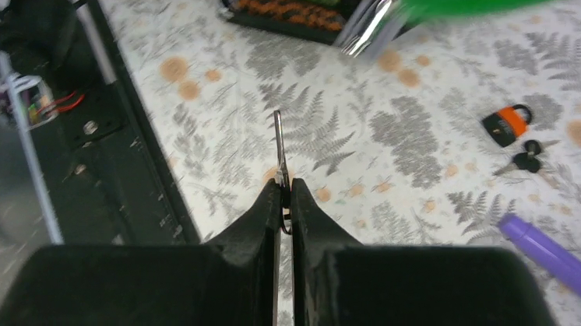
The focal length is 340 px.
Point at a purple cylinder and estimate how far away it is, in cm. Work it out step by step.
Position in the image: (540, 247)
Opposite edges: (554, 275), (571, 253)
Size in pixels = √((571 − 554)² + (275 − 253)²) = 28 px
Physical size ≈ 3.2 cm
Depth = focal length × physical size ÷ size in pixels = 340 × 3.2 ÷ 28 = 38.9 cm
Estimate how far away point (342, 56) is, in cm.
48.6
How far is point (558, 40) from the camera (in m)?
0.516
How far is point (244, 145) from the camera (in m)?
0.436
